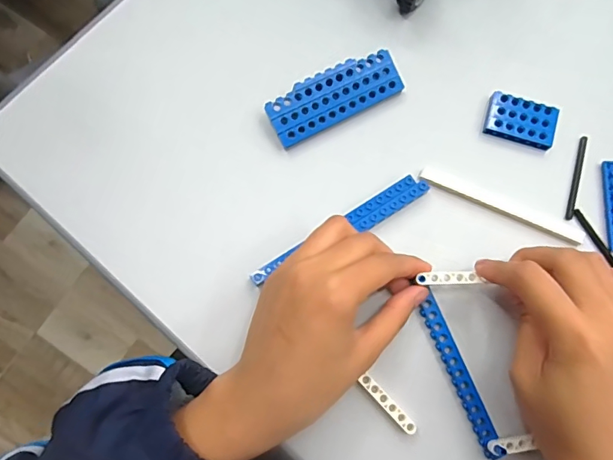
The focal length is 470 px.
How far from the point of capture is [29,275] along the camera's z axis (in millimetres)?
924

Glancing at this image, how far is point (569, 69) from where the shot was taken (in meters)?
0.339

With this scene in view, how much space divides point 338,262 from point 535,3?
263 millimetres

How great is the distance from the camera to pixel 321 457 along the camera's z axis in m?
0.281

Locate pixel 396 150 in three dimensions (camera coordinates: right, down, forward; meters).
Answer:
(0.063, -0.056, 0.330)

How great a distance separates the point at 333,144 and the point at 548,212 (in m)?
0.156

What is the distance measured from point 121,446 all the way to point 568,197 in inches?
12.79

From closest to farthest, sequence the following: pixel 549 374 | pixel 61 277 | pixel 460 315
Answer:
pixel 549 374 → pixel 460 315 → pixel 61 277

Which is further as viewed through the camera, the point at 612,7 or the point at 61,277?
the point at 61,277

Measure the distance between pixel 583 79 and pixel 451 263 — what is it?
0.558ft

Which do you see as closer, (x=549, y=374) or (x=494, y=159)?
(x=549, y=374)

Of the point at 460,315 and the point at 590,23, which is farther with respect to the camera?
the point at 590,23

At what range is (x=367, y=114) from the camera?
13.10 inches

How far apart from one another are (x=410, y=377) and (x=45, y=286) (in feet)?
2.767

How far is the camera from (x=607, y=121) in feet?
1.078

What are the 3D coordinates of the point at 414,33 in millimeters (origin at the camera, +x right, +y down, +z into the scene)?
(80, -145, 351)

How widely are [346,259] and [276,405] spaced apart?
86mm

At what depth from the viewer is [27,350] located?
36.47 inches

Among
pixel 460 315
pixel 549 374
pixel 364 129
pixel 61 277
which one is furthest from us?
pixel 61 277

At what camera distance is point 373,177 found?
33.1 centimetres

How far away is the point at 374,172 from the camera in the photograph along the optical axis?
33.1cm

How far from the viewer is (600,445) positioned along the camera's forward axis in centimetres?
22.3

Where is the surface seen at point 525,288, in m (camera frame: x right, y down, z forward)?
(0.119, 0.032, 0.247)
